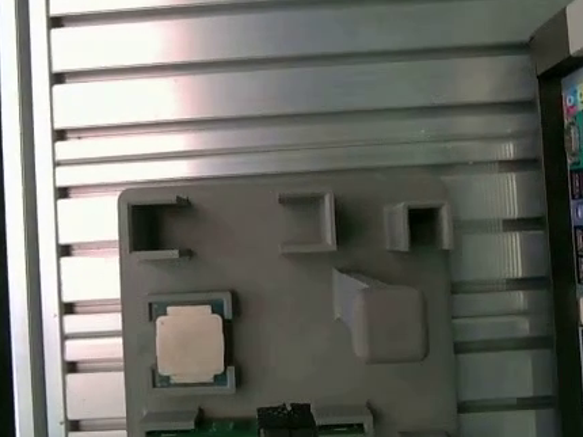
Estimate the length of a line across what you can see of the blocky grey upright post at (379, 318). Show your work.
Physical span ≈ 3.3 cm
Endpoints: (379, 281), (379, 363)
Span in the image = 363 - 281 = 82 px
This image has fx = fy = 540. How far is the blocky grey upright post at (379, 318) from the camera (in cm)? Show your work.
Depth = focal length · physical span / span in the image = 540 · 3.3 / 82 = 21.7 cm
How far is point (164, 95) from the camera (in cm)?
37.0
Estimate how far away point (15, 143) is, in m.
0.371
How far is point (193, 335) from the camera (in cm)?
34.2
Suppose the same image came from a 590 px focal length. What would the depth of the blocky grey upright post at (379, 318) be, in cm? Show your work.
Depth = focal length · physical span / span in the image = 590 · 3.3 / 82 = 23.7 cm
